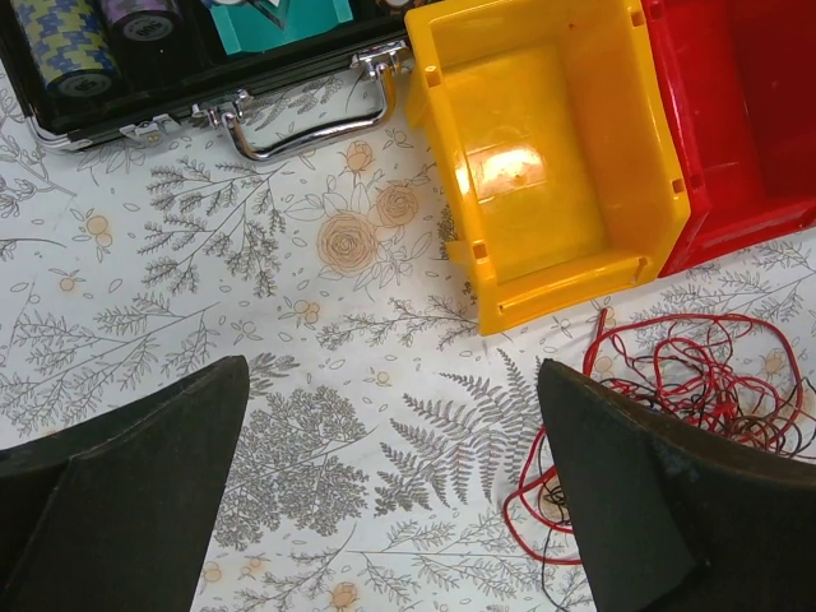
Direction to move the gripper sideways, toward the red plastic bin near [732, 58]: right.
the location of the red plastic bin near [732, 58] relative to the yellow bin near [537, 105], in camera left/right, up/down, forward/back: 14 cm to the right, 4 cm up and 1 cm forward
